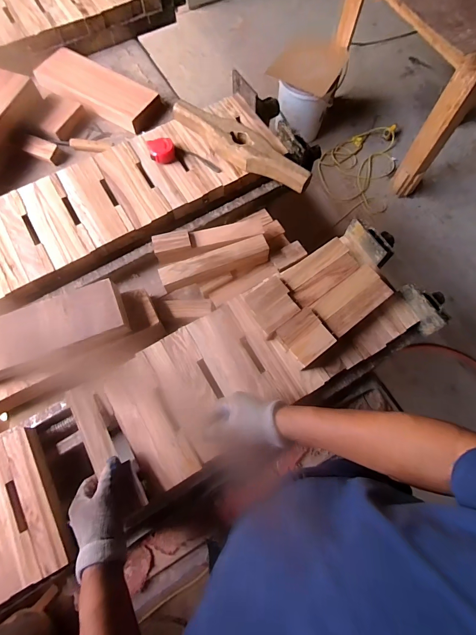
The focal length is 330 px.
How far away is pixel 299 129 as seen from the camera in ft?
5.742

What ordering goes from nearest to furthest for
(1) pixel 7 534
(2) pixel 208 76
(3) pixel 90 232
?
(1) pixel 7 534
(3) pixel 90 232
(2) pixel 208 76

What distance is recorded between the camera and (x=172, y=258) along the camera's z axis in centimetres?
74.1

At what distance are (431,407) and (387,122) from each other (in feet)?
5.445

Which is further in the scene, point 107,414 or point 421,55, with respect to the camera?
point 421,55

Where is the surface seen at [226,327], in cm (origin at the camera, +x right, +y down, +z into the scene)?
(-2.4, 2.2, 69.5)

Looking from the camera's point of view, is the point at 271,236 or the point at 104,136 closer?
the point at 271,236

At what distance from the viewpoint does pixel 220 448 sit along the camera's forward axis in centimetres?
62.7

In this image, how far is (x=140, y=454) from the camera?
1.993ft

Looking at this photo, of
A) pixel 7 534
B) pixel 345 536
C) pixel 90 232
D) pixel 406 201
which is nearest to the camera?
pixel 345 536

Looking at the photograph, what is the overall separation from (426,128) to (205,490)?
1.720 m

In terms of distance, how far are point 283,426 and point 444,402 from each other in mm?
1393

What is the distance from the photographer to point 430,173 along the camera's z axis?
1832 mm

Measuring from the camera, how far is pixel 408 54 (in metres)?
2.126

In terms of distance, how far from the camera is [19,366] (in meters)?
0.660

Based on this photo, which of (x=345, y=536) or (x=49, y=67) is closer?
(x=345, y=536)

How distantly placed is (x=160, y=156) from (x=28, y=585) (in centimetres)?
88.8

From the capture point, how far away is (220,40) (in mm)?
2178

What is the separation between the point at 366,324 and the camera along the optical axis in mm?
690

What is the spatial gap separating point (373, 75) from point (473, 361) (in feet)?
6.761

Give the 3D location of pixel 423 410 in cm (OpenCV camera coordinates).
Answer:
(86.2, 43.5, 152.1)

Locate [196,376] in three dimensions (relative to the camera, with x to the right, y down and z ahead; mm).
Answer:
(-84, 119, 658)

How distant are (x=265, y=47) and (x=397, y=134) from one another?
107.7 cm
